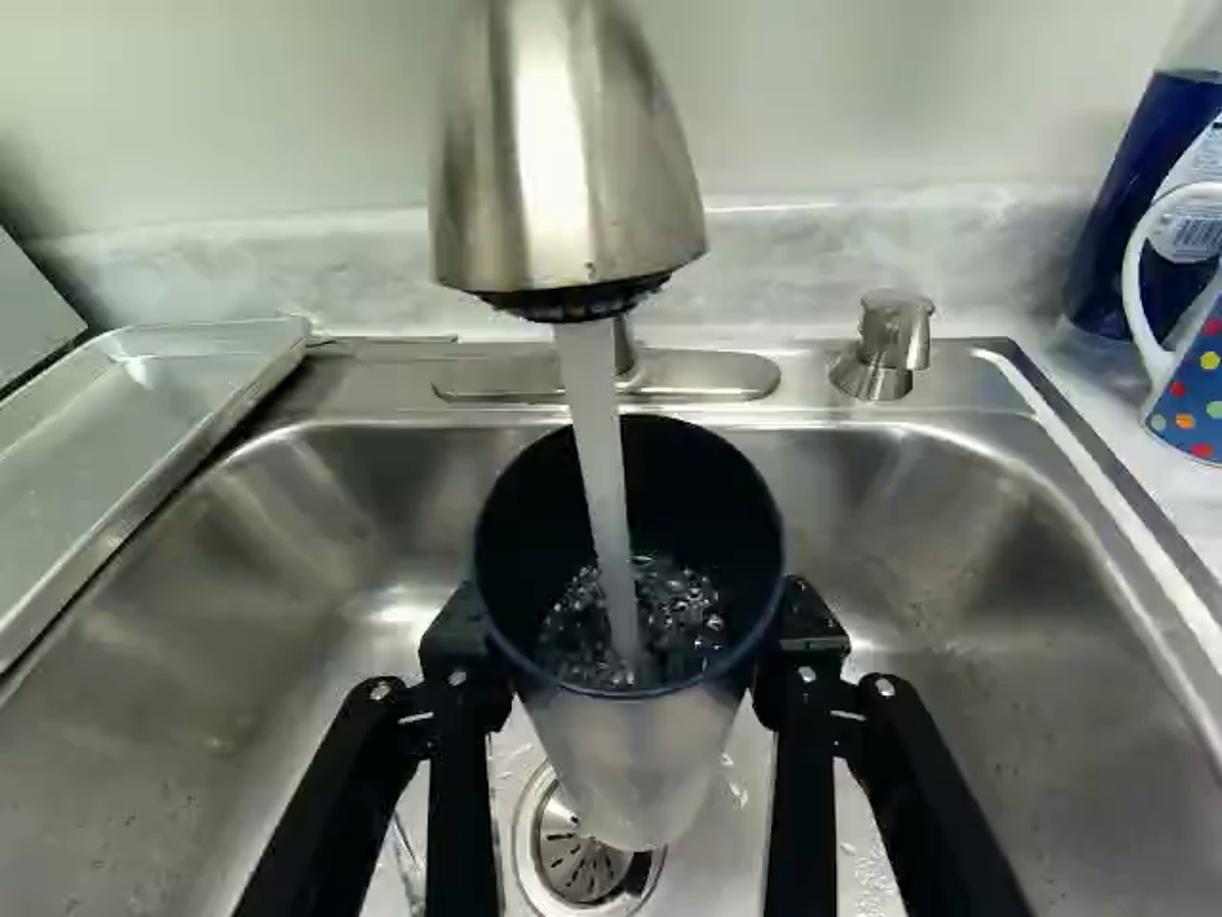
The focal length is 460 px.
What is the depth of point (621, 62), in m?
0.076
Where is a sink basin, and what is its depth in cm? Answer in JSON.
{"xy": [974, 545], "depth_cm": 28.7}
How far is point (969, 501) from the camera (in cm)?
28.3
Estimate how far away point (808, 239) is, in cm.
33.6
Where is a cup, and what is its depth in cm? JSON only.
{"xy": [634, 755], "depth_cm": 11.1}
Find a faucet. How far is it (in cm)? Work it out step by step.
Location: (875, 367)
Endpoints: (859, 333), (927, 364)
Apparent size = sqrt((927 - 859)**2 + (364 - 333)**2) = 75 px
Actual size ~ 4.5 cm
Distance = focal length * actual size / apparent size = 460 * 4.5 / 75 = 27.6 cm
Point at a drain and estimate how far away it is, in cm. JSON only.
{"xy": [569, 874], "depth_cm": 31.1}
